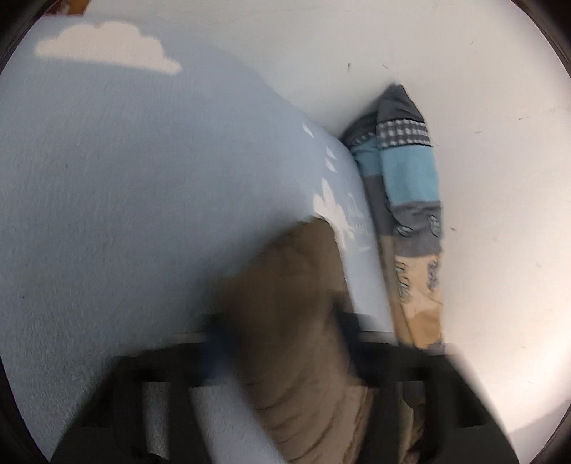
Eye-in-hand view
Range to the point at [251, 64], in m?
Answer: Approximately 0.214 meters
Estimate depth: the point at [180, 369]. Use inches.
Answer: Approximately 2.3 inches
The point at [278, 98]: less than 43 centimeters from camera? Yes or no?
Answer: Yes
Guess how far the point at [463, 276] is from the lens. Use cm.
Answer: Approximately 69.0 centimeters
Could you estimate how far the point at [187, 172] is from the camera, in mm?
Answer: Approximately 113 millimeters
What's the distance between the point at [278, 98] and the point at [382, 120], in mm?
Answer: Approximately 244 millimeters
